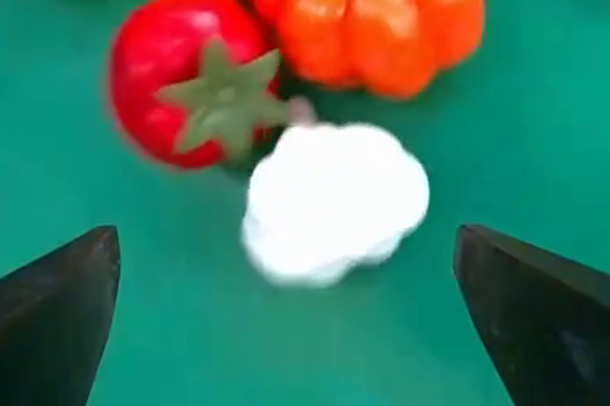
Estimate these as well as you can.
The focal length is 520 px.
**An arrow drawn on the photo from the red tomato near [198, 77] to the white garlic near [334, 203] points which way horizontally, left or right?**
Right.

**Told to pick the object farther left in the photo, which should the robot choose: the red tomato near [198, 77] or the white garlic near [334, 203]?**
The red tomato.

